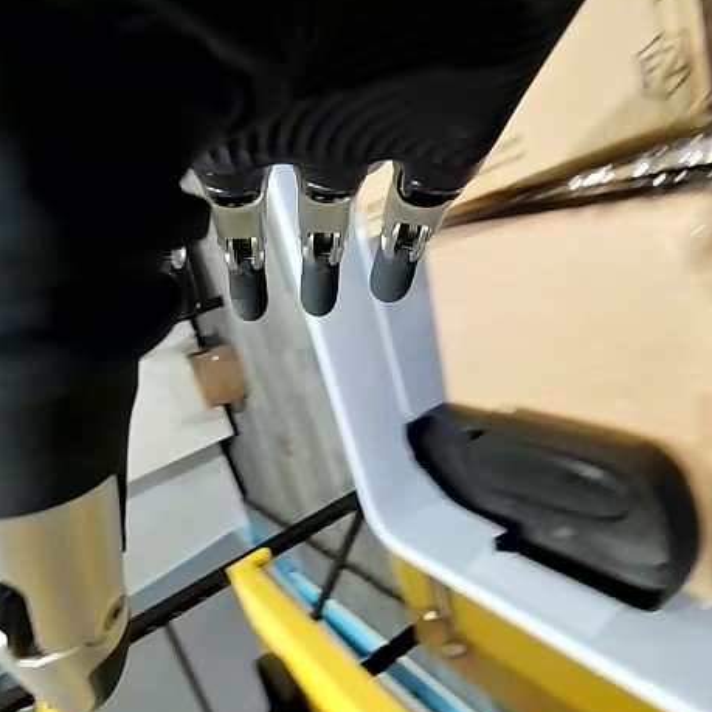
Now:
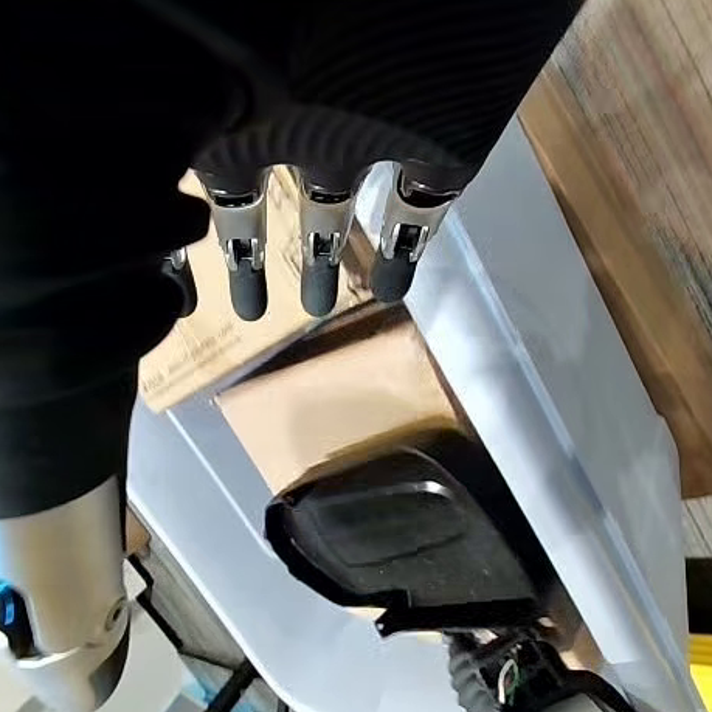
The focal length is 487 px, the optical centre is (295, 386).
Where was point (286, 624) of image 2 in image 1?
[401, 477]
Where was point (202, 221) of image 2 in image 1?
on the gripper
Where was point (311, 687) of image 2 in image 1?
[407, 528]
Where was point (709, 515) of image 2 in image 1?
out of view
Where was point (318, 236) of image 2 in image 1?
moved
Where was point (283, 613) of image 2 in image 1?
[402, 467]
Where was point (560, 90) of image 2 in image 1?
out of view
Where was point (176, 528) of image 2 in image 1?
[337, 359]
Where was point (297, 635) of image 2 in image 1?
[407, 489]
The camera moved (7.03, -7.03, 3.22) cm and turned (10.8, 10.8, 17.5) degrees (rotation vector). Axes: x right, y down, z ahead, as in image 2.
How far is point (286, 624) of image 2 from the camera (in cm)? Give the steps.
Match in image 1: (401, 477)
Lens distortion: small
Without the rotation = (401, 477) rotated by (-10.8, -10.8, -17.5) degrees = (348, 548)
Shift in y = 548 − 624 = -76 px
Pixels from centre = 548 − 386 = 162 px
Depth = (focal length × move down − pixels from centre × move ahead) ÷ shift = (487 × (-7.03) − 162 × 3.22) ÷ (-76) = (-3423.61 − 521.64) ÷ (-76) = -3945.25 ÷ (-76) = 51.9 cm
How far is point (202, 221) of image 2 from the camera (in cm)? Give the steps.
Match in image 1: it moves with the camera, so can't triangulate
Estimated depth ≈ 6.9 cm
